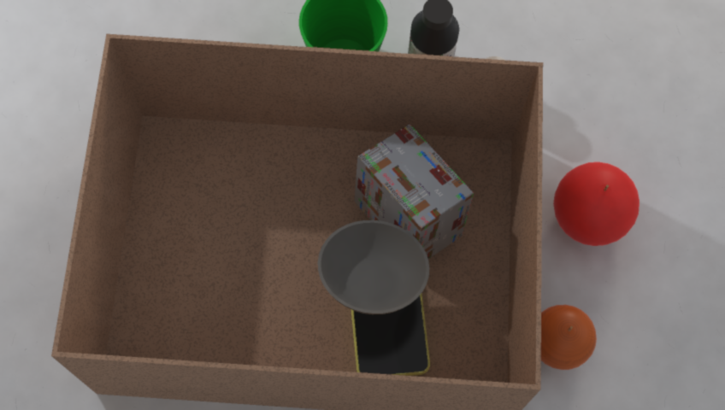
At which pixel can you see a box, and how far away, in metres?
(413, 190), 1.000 metres

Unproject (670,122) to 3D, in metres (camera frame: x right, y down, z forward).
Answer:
(0.330, -0.088, 1.140)

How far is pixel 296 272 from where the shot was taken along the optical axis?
1072 millimetres

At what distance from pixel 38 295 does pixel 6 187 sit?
125mm

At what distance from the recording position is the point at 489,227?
1.092m

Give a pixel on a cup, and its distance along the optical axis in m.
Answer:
(344, 24), 1.143 m

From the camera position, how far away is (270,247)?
108.1 cm

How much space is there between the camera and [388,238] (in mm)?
1017

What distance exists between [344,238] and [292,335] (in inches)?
4.58

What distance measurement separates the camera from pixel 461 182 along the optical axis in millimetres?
1006

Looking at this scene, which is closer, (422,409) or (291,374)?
(291,374)

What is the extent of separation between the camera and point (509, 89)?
1.017 metres

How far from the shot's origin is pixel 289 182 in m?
1.106

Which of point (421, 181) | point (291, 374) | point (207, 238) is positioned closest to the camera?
point (291, 374)

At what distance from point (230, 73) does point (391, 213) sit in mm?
205

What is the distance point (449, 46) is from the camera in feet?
3.532

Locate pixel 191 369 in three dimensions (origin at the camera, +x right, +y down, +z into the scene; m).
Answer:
(-0.142, 0.136, 0.884)

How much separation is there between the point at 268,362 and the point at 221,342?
50mm

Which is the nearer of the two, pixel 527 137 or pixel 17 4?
pixel 527 137
